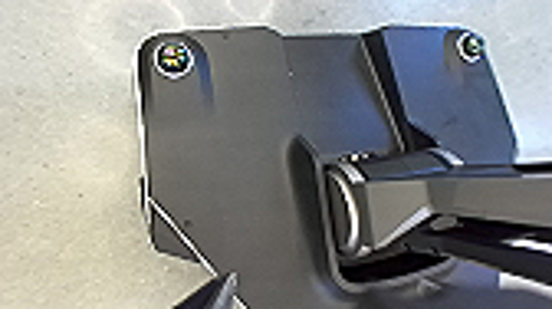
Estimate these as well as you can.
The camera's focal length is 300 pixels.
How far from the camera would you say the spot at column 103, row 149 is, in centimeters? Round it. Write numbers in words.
sixty-seven centimetres

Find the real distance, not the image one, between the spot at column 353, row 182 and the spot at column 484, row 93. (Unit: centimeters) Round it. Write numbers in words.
forty centimetres

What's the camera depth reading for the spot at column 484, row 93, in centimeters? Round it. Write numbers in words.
fifty-six centimetres

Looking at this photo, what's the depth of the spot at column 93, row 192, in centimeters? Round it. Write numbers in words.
sixty-seven centimetres

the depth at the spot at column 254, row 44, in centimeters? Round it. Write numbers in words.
forty-seven centimetres

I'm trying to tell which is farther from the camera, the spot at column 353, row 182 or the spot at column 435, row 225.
the spot at column 353, row 182

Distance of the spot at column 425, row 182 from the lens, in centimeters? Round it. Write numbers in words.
twenty-nine centimetres

